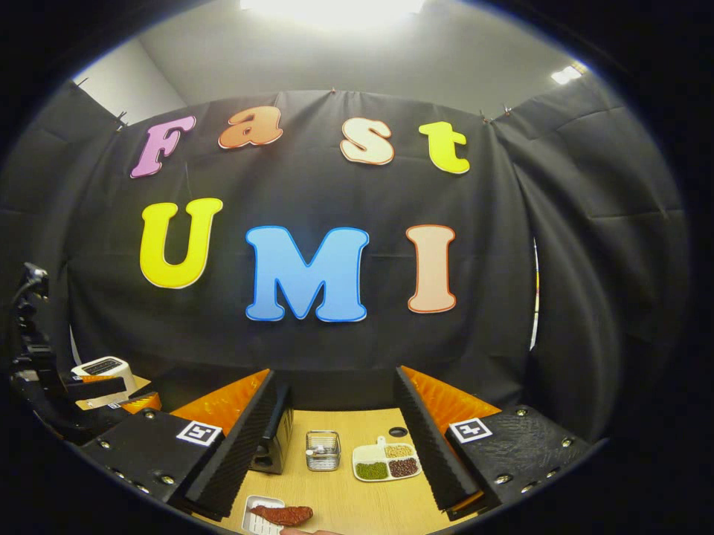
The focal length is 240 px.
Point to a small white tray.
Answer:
(256, 524)

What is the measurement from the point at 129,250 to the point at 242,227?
0.438 meters

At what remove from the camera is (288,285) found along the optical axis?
0.622 meters

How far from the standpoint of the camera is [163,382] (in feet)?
1.677

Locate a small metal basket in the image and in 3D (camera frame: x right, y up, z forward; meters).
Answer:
[323, 449], at (-0.062, -0.470, 0.386)

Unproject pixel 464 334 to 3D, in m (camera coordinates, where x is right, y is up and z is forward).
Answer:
(0.351, -0.238, 0.687)

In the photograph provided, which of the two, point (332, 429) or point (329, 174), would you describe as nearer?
point (332, 429)

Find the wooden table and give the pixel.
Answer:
[345,490]

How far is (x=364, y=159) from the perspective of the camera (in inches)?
27.27

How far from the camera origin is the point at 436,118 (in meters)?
0.767

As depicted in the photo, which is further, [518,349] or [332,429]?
[518,349]

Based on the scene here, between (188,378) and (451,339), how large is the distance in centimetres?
85.0

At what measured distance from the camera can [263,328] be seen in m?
0.600

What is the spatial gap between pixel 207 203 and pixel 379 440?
0.885 meters

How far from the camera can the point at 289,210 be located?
63.8 centimetres

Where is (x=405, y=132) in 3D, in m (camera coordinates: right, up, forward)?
(0.192, 0.558, 0.732)

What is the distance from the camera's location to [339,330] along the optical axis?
634 mm

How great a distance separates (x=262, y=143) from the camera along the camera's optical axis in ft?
2.093

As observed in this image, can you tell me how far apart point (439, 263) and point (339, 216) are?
33.6 centimetres
